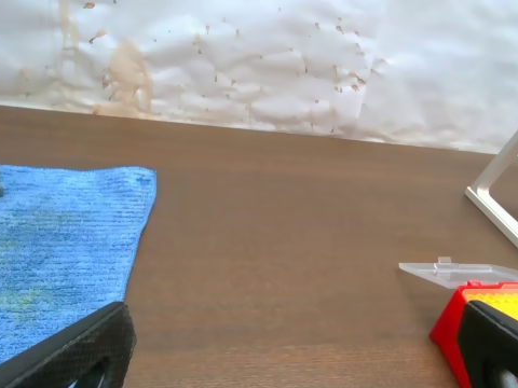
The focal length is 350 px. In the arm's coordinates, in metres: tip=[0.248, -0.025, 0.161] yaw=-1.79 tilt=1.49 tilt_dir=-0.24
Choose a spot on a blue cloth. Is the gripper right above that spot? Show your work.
Blue cloth: at (43, 249)
Spot straight below the gripper: below the picture
Gap right in the picture ≈ -0.203 m
Gap up in the picture ≈ 0.163 m
Picture right, in the arm's axes = (cos(yaw), sin(yaw)) = (cos(-1.79), sin(-1.79)) = (-0.217, -0.976)
Picture up, in the arm's axes = (-sin(yaw), cos(yaw)) = (0.976, -0.217)
Move = gap right × picture right + gap up × picture up = -0.203 × (-0.217, -0.976) + 0.163 × (0.976, -0.217) = (0.203, 0.163) m
Target = tip + move = (0.248, -0.025) + (0.203, 0.163) = (0.451, 0.138) m
Distance to move = √(0.203² + 0.163²) = 0.260 m
Lined up (within 0.02 m)? 0.260 ≥ 0.02, so no
